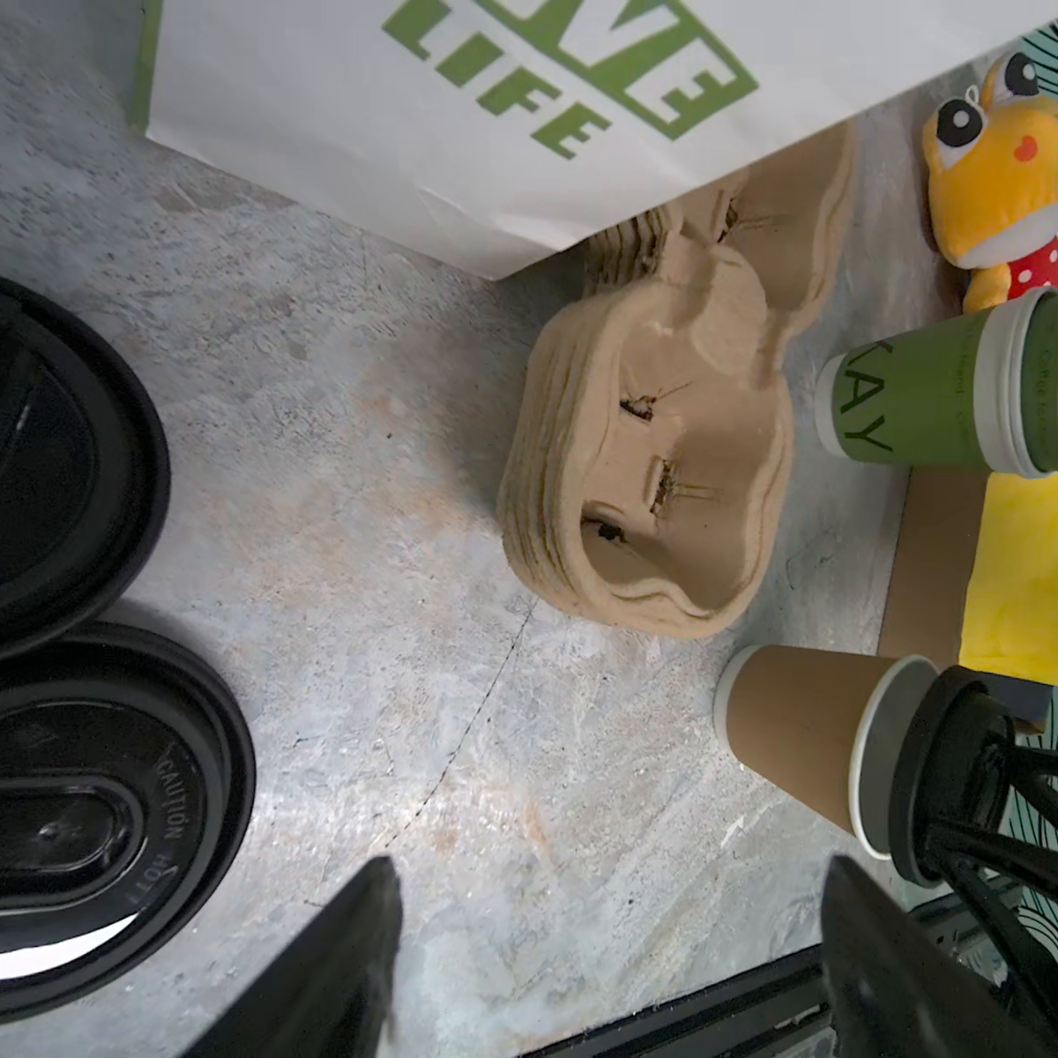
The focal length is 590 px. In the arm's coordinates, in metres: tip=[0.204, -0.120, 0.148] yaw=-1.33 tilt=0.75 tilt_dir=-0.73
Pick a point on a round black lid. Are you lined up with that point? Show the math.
Round black lid: pixel (16, 809)
Where the gripper would land, going straight down: (350, 676)
Offset right in the picture: about -0.082 m
Offset up in the picture: about -0.010 m
Picture right, in the arm's axes = (cos(yaw), sin(yaw)) = (cos(-1.33), sin(-1.33)) = (0.238, -0.971)
Picture up, in the arm's axes = (-sin(yaw), cos(yaw)) = (0.971, 0.238)
Move = offset right * picture right + offset up * picture up = -0.082 * (0.238, -0.971) + (-0.010) * (0.971, 0.238) = (-0.029, 0.077) m
New position = tip + move = (0.204, -0.120) + (-0.029, 0.077) = (0.175, -0.043) m
Length of the move = sqrt((-0.029)^2 + 0.077^2) = 0.082 m
Lined up (within 0.02 m)? 0.082 >= 0.02, so no
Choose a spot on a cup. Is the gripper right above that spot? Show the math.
Cup: pixel (809, 711)
Where the gripper would land, going straight down: (350, 676)
Offset right in the picture: about 0.186 m
Offset up in the picture: about -0.035 m
Picture right, in the arm's axes = (cos(yaw), sin(yaw)) = (cos(-1.33), sin(-1.33)) = (0.238, -0.971)
Picture up, in the arm's axes = (-sin(yaw), cos(yaw)) = (0.971, 0.238)
Move = offset right * picture right + offset up * picture up = 0.186 * (0.238, -0.971) + (-0.035) * (0.971, 0.238) = (0.010, -0.189) m
New position = tip + move = (0.204, -0.120) + (0.010, -0.189) = (0.214, -0.309) m
Length of the move = sqrt(0.010^2 + (-0.189)^2) = 0.189 m
Lined up (within 0.02 m)? 0.189 >= 0.02, so no
